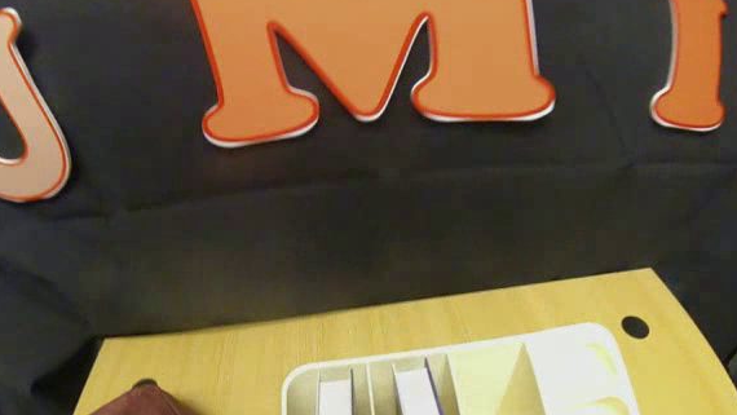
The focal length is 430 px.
**Question:** Not the pixel distance, the real one: how far is the spot at (444, 344) from the spot at (480, 263)? Report lengths in centimetres. Leave out the unit.
**Answer:** 15.4

**Question:** In three-dimensional space, how far apart are the spot at (27, 318) and the spot at (476, 186)? Report lengths in centimetres. Leave out the unit.
**Answer:** 86.3

**Question:** How far is the spot at (476, 186) from where the picture was taken? Report lengths in centimetres. Leave out the unit.
**Answer:** 53.1

**Question:** What's the depth to the spot at (111, 318)? Report lengths in centimetres. Leave out the unit.
**Answer:** 62.6

**Question:** which is deeper the spot at (548, 51) or the spot at (27, 318)
**Answer:** spot at (27, 318)

**Question:** Quick check: how far is the spot at (419, 142) from the spot at (548, 51)? Report lengths in centimetres. Leave out the unit.
**Answer:** 20.6

**Question:** Measured from the camera, is the spot at (419, 142) farther than the spot at (444, 344)?
**Answer:** no

